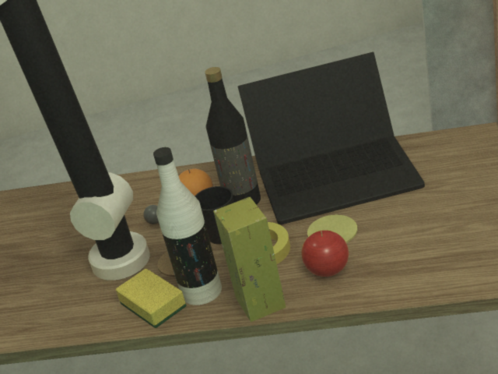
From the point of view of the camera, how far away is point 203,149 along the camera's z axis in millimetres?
3496

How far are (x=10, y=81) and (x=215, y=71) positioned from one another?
91.87 inches

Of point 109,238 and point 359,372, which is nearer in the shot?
point 109,238

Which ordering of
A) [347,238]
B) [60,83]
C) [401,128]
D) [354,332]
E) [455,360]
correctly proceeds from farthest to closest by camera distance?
[401,128] > [354,332] > [455,360] > [347,238] > [60,83]

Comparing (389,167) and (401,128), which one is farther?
(401,128)

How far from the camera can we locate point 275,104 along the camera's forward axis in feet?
6.181

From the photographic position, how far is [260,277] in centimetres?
147.4

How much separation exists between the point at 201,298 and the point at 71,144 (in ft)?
1.162

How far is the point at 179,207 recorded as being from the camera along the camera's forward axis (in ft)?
4.828

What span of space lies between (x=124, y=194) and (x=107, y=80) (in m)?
2.310

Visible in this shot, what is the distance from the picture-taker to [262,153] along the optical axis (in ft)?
6.190

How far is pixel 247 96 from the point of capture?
1.880 meters

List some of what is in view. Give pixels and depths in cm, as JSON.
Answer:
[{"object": "sponge", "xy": [151, 298], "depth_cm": 156.0}, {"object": "laptop", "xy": [325, 139], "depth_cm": 189.3}]

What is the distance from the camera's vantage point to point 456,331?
2425 millimetres

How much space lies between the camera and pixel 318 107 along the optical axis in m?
1.890

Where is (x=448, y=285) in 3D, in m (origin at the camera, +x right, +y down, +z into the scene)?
(0.339, 0.167, 1.497)

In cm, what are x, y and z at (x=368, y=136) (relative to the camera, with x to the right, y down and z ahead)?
(25.7, -10.8, 189.8)

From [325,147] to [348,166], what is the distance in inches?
3.33
